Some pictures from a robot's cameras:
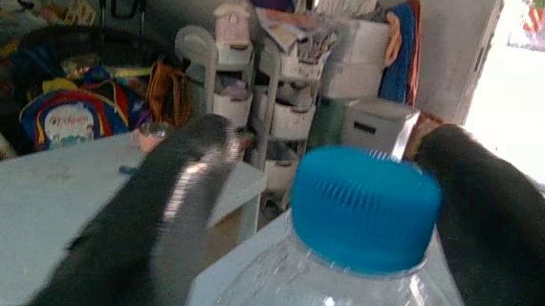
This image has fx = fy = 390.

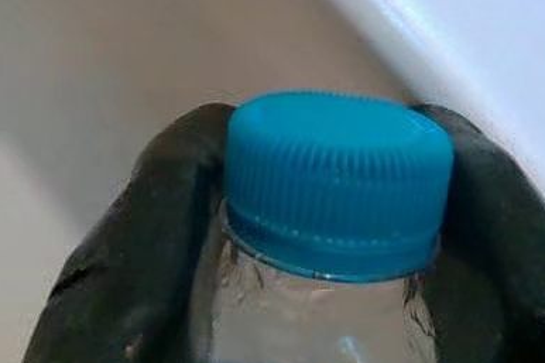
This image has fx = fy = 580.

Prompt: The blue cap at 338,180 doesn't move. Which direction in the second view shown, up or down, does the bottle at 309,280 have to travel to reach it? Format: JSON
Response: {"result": "up"}

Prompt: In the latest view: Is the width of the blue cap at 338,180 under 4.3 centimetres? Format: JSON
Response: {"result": true}

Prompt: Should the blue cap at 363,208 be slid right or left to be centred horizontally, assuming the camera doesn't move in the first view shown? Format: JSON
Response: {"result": "left"}

